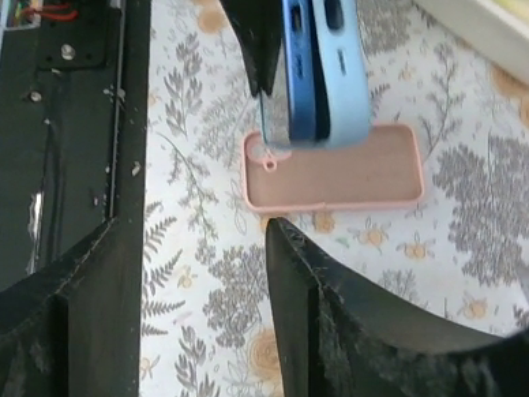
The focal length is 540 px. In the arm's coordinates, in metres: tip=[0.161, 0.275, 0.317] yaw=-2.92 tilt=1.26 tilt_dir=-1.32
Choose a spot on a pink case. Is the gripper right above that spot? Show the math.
Pink case: at (376, 172)
Going straight down, the gripper lands at: (227, 332)
Error right in the image ≈ 0.133 m
Error up in the image ≈ 0.129 m
Image right, in the arm's axes = (cos(yaw), sin(yaw)) = (cos(-2.92), sin(-2.92)) = (-0.976, -0.220)
Image up, in the arm's axes = (-sin(yaw), cos(yaw)) = (0.220, -0.976)
Move = error right * image right + error up * image up = 0.133 * (-0.976, -0.220) + 0.129 * (0.220, -0.976) = (-0.101, -0.155) m
New position = tip + move = (0.161, 0.275) + (-0.101, -0.155) = (0.060, 0.120) m
Distance to move = sqrt((-0.101)^2 + (-0.155)^2) = 0.185 m
Lined up (within 0.02 m)? 0.185 >= 0.02, so no
